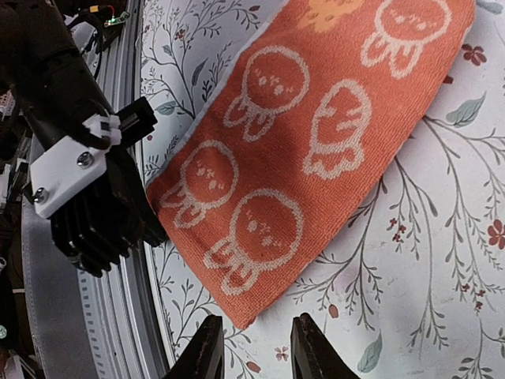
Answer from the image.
In gripper coordinates, how is the towel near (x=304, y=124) offset from the fingertips? Answer in a sentence.
Along the gripper's own axes, the towel is offset from the fingertips by 1.1 inches to the right, 2.2 inches up and 3.5 inches forward.
